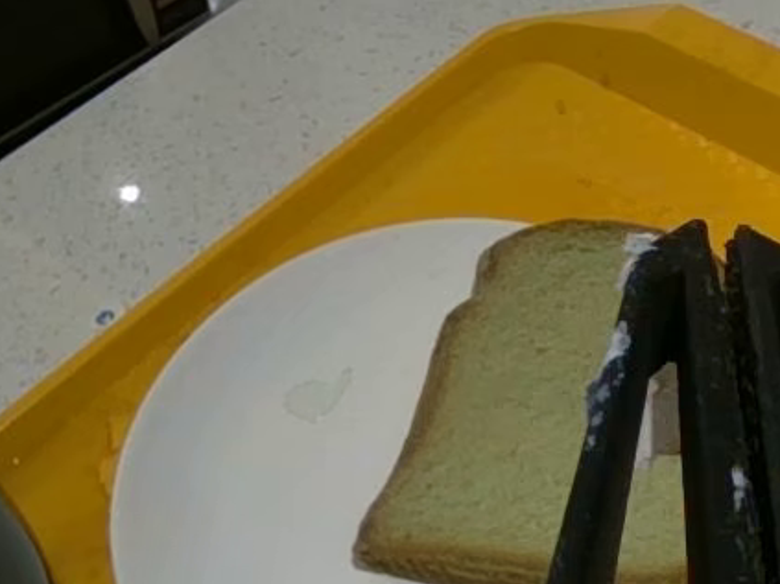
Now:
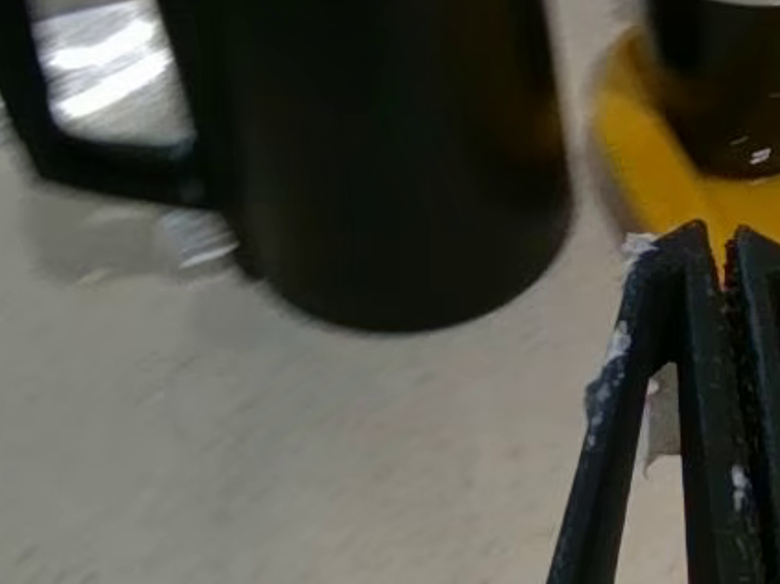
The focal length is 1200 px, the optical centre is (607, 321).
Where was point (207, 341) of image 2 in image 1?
out of view
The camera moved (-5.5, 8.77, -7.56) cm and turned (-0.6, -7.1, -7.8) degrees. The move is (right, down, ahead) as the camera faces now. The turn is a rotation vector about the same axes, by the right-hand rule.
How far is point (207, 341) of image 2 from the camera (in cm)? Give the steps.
Same point in image 1: out of view, so can't triangulate
Depth ≈ 43.5 cm
